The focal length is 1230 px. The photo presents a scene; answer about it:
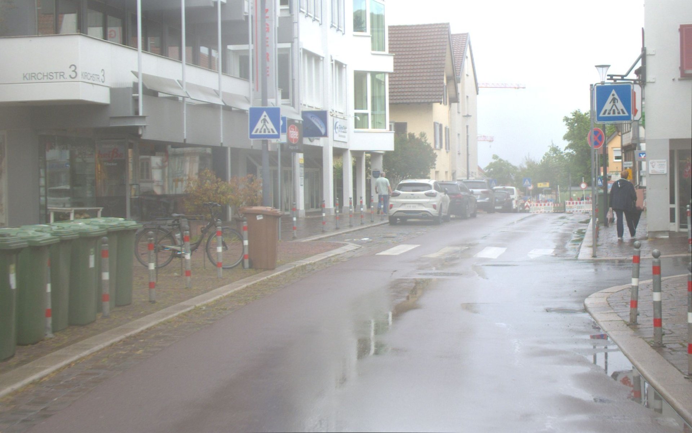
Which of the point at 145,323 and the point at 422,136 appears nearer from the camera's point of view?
the point at 145,323

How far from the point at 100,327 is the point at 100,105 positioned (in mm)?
15714

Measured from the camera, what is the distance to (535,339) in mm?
12340

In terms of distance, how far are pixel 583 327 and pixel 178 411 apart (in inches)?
248

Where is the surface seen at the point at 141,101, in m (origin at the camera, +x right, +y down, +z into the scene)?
(-4.58, -2.47, 27.94)

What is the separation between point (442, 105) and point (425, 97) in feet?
4.24

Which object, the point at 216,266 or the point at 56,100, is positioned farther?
the point at 56,100

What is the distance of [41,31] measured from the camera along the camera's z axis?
93.4 ft

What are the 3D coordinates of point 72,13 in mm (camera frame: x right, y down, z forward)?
(-6903, -5001, 31404)

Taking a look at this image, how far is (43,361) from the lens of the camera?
34.7 ft

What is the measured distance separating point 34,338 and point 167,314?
294 centimetres

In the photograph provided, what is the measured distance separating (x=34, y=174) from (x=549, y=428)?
2220 centimetres

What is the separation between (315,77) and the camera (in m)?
48.3

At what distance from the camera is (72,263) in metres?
12.5

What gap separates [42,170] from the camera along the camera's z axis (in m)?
28.4

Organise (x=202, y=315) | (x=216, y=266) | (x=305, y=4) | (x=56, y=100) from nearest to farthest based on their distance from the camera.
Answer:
(x=202, y=315)
(x=216, y=266)
(x=56, y=100)
(x=305, y=4)

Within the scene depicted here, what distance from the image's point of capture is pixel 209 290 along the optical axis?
57.2 feet

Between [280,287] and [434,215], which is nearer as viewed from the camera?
[280,287]

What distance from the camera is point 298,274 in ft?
68.8

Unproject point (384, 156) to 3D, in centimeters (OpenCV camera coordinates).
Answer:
(210, -287, 6407)

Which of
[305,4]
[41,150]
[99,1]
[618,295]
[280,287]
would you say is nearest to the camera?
[618,295]

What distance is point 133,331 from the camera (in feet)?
41.5

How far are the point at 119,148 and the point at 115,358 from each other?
21178 mm
